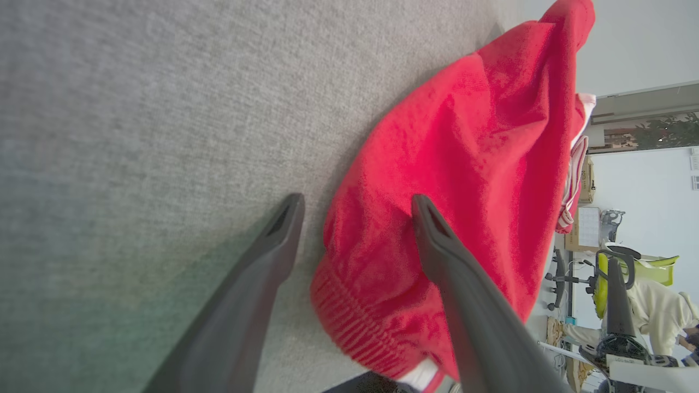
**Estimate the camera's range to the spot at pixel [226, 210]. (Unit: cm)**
8.1 cm

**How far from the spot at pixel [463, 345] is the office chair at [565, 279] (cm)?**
301.3 cm

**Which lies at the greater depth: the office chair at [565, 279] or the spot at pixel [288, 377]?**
the office chair at [565, 279]

